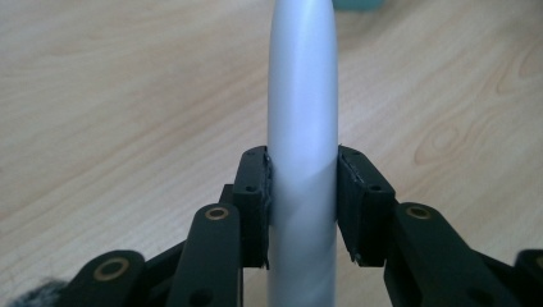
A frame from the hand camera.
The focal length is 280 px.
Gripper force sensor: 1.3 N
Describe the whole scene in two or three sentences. A black two-fingered gripper has its jaws on either side of a smooth, pale, rod-like object with a rounded end. Behind it is a light surface with wood grain, and part of a teal item shows at the top edge. A bit of something grey and fuzzy is visible in the bottom left corner.
How far does the camera sit from the point at (x=160, y=70), in m? No need to be exact. 0.22
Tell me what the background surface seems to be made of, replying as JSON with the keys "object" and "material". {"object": "background surface", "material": "wood or wood-effect laminate"}
Say which is nearer to the lens: the point at (x=494, y=161) or the pale handle at (x=302, y=128). pale handle at (x=302, y=128)
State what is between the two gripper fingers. A smooth, pale rod-like object.
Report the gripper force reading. 1.3 N
